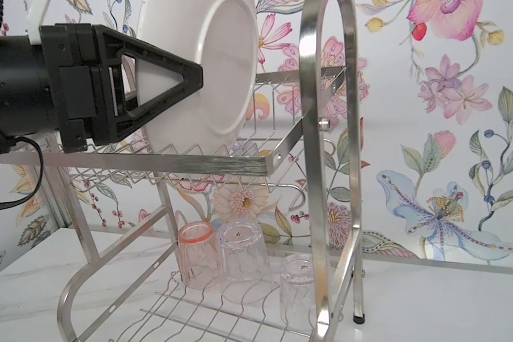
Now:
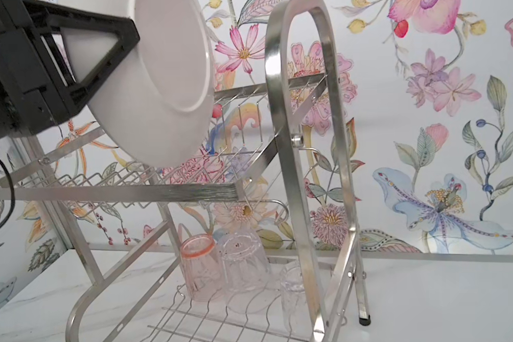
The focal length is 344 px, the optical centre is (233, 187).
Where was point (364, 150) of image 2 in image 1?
[369, 151]
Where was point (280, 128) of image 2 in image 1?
[307, 111]
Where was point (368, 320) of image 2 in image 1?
[362, 319]
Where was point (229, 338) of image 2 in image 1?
[223, 327]
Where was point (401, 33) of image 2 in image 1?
[419, 36]
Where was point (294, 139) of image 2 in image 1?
[322, 123]
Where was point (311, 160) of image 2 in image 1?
hidden
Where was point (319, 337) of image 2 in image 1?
[322, 329]
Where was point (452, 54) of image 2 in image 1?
[468, 62]
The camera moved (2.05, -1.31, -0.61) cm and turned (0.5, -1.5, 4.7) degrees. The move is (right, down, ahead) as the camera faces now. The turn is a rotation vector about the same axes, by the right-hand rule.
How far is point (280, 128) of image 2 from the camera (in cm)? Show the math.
Same point in image 1: (307, 111)
Lens distortion: small
Without the rotation = (307, 111) rotated by (-0.5, 1.5, -4.7) degrees = (310, 108)
Shift in x = 310 - 280 = 30 px
Pixels from centre = 310 - 233 = 77 px
Depth = (focal length * move right - pixels from centre * move ahead) / shift = (344 * 2.05 - 77 * (-0.61)) / 30 = (705.2 - (-46.97)) / 30 = 752.17 / 30 = 25.1 cm
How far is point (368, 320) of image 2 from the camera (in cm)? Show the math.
Same point in image 1: (362, 319)
Lens distortion: small, but non-square pixels can throw off triangulation
Depth ≈ 49.0 cm
